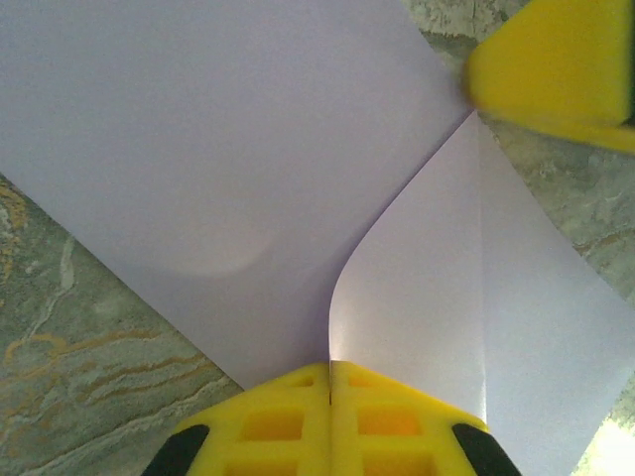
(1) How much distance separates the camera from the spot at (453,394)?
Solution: 0.109 m
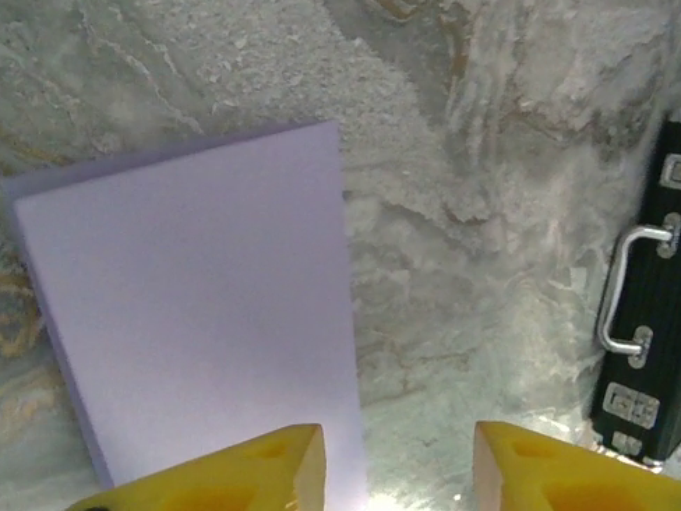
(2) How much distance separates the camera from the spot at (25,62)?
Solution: 0.131 m
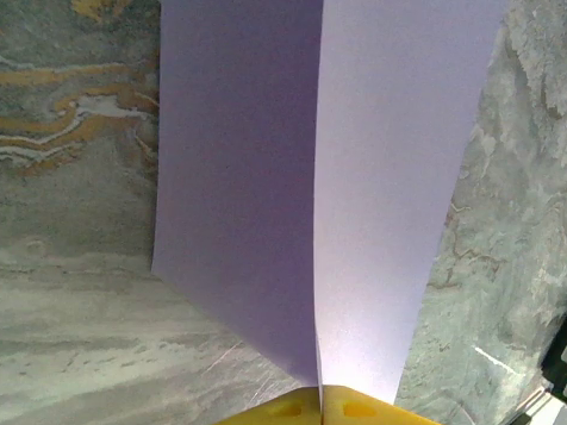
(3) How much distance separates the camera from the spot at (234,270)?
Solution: 0.085 m
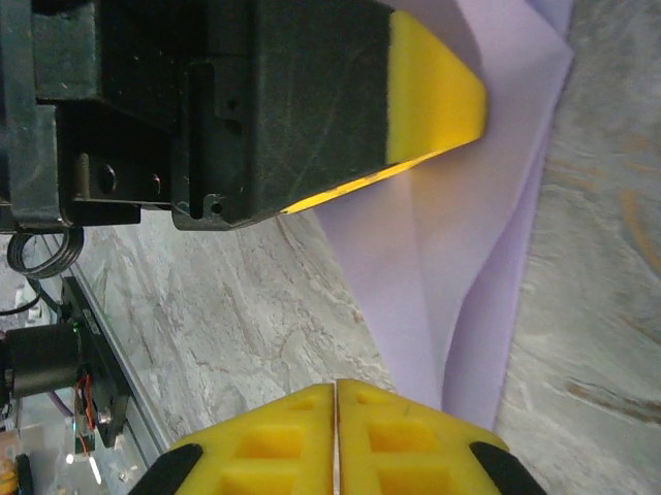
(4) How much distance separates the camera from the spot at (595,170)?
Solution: 0.098 m
